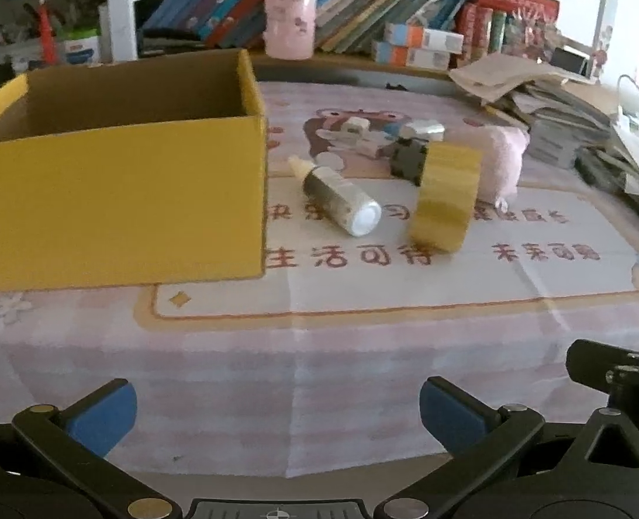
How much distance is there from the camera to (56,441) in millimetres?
71

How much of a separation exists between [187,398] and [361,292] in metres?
0.142

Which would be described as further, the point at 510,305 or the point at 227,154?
the point at 510,305

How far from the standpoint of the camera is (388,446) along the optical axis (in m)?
0.348

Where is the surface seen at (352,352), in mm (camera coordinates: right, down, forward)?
(21, 58, 269)

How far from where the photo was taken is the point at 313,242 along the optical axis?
0.350 m

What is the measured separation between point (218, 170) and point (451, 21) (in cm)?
75.2

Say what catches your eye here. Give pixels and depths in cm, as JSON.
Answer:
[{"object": "small bottle", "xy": [342, 200], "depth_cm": 35.3}, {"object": "open yellow box", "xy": [91, 200], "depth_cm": 25.1}]

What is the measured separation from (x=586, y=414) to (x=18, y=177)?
0.537 metres

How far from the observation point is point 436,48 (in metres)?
0.750

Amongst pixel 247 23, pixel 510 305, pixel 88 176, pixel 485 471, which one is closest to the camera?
pixel 485 471

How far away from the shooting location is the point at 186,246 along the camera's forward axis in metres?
0.282

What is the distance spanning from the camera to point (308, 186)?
0.385 metres

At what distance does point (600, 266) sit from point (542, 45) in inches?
24.65

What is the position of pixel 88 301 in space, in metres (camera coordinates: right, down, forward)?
(-0.160, 0.029, 0.272)

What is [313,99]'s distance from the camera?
2.152 ft

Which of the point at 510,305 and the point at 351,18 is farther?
the point at 351,18

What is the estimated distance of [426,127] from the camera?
1.562ft
